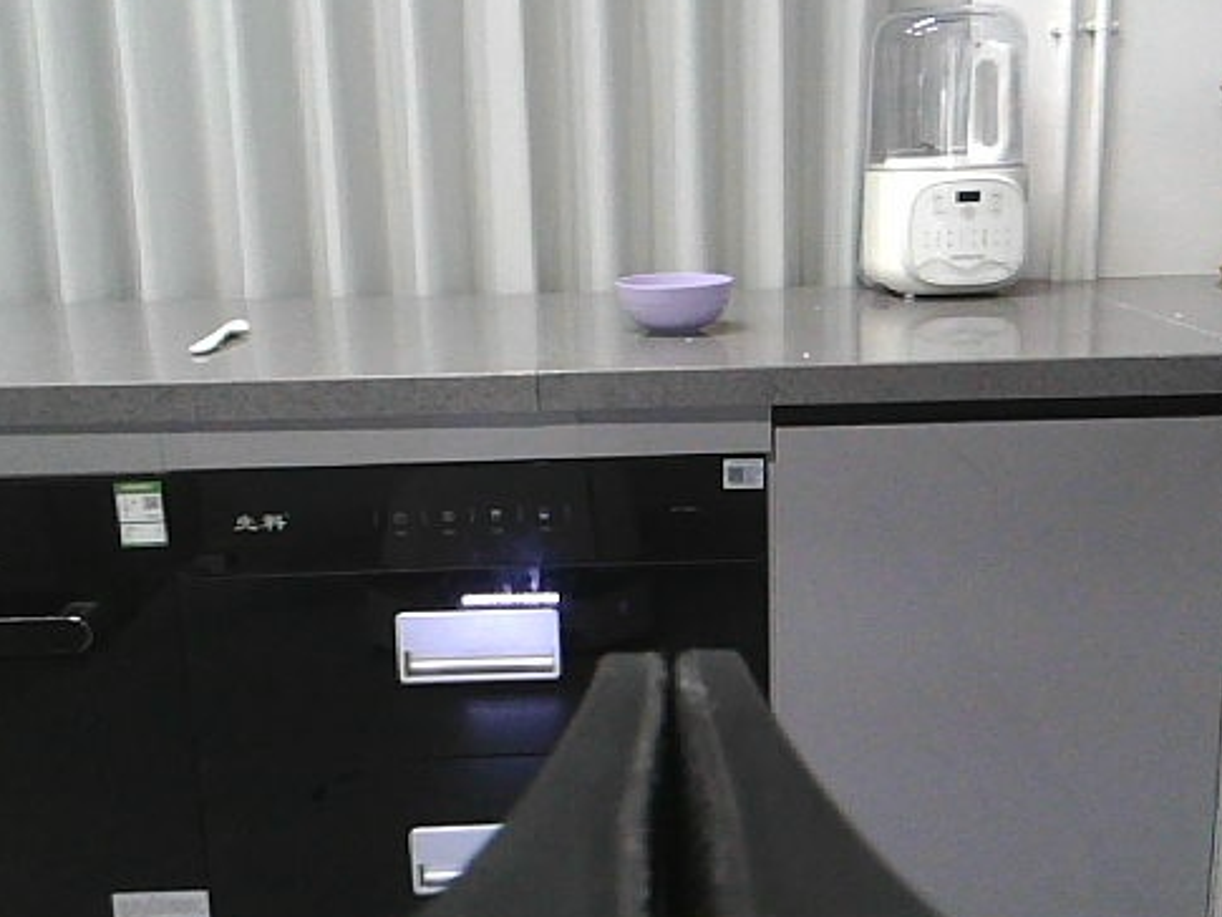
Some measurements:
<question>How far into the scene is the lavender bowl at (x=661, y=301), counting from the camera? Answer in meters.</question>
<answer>The lavender bowl at (x=661, y=301) sits about 1.346 m away.</answer>
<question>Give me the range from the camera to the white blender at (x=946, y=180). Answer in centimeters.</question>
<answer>About 156.6 cm.</answer>
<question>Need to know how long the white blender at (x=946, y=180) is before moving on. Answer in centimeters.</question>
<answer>About 35.7 cm.</answer>
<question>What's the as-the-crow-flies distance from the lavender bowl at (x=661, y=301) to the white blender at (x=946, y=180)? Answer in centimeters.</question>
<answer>They're about 45.0 cm apart.</answer>
